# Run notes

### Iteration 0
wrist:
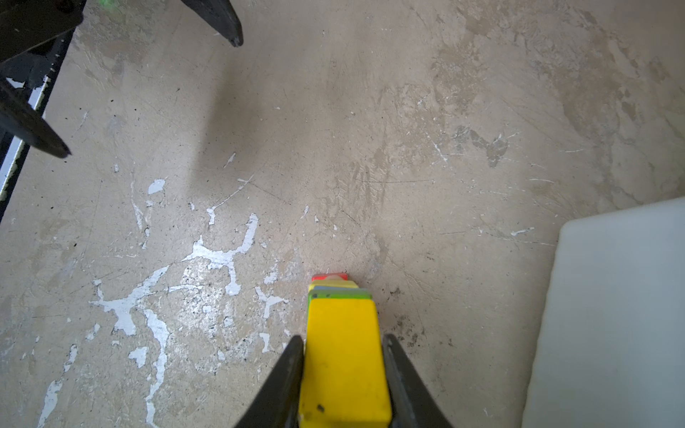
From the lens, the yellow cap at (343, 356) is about 9.0 centimeters away.
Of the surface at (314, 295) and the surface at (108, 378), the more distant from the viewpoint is the surface at (108, 378).
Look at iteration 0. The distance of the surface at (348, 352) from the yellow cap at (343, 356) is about 0.2 centimeters.

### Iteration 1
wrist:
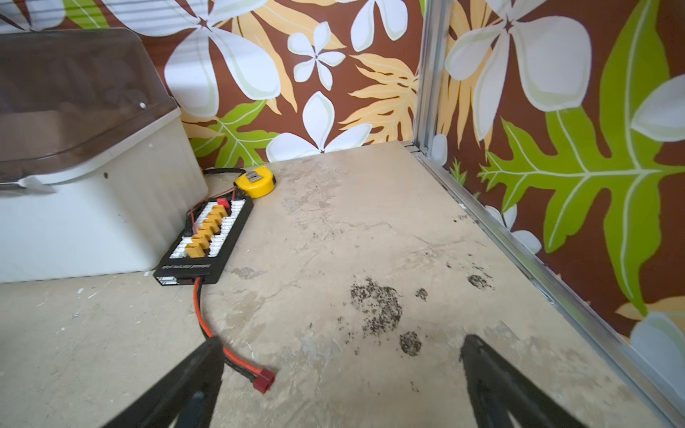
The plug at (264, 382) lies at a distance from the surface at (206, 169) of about 40.7 centimeters.
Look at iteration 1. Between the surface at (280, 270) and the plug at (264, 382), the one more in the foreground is the plug at (264, 382).
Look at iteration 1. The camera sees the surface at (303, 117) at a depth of 48.0 centimeters.
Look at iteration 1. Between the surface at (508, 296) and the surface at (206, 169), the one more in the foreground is the surface at (508, 296).
